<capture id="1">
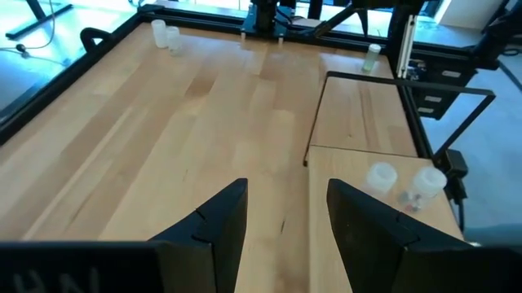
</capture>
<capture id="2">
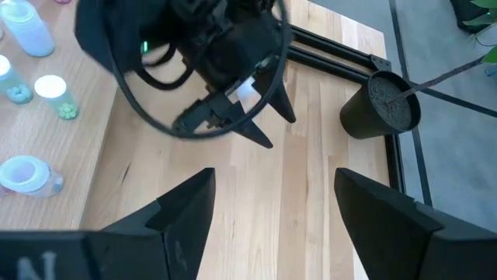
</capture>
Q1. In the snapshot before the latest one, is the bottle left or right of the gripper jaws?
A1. right

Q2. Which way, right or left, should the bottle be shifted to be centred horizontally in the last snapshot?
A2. right

